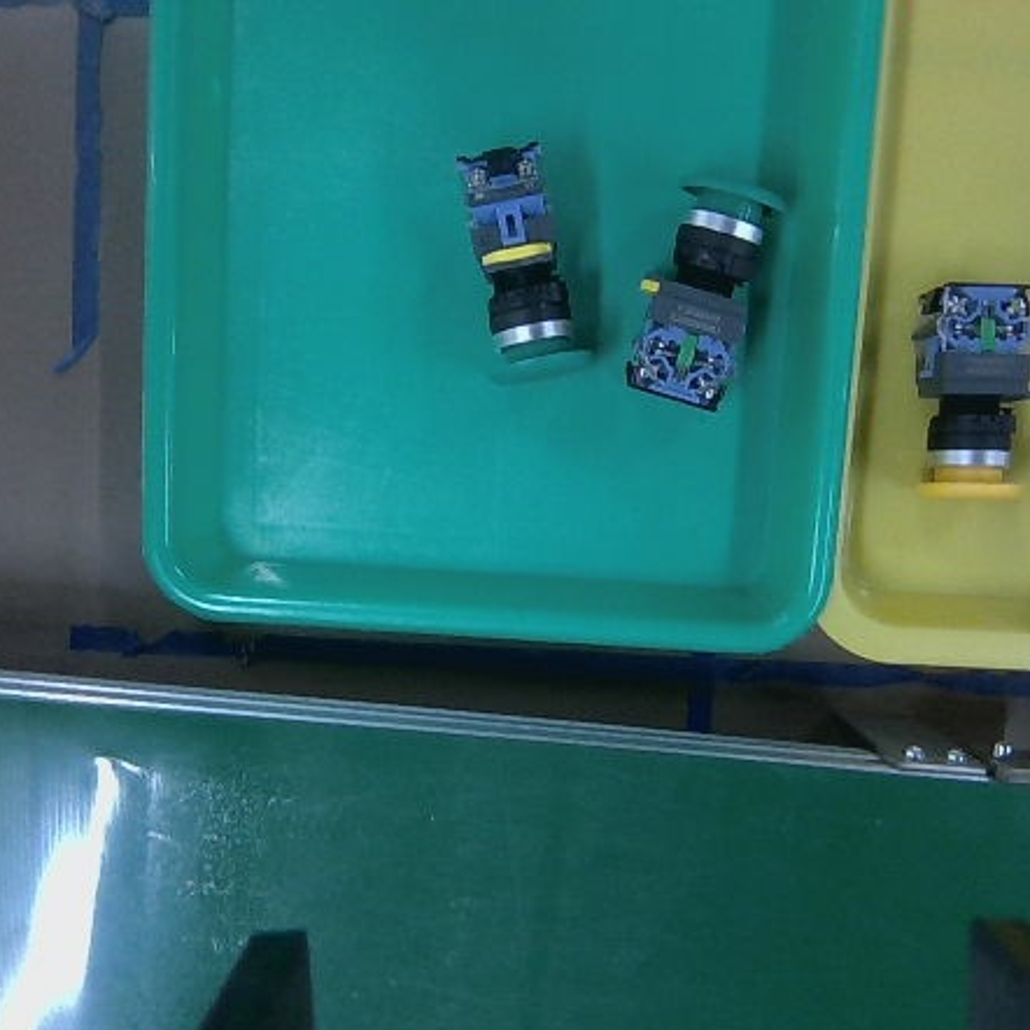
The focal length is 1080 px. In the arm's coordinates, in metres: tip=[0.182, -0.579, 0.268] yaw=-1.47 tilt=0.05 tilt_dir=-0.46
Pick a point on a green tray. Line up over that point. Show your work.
Green tray: pixel (353, 471)
Where the gripper would land: (568, 658)
Gap right in the image ≈ -0.081 m
Gap up in the image ≈ 0.076 m
Image right, in the arm's axes = (cos(yaw), sin(yaw)) = (cos(-1.47), sin(-1.47)) = (0.101, -0.995)
Image up, in the arm's axes = (-sin(yaw), cos(yaw)) = (0.995, 0.101)
Move = gap right × image right + gap up × image up = -0.081 × (0.101, -0.995) + 0.076 × (0.995, 0.101) = (0.067, 0.088) m
New position = tip + move = (0.182, -0.579) + (0.067, 0.088) = (0.249, -0.491) m
Length of the move = √(0.067² + 0.088²) = 0.111 m
Already lined up (within 0.02 m)? 0.111 ≥ 0.02, so no
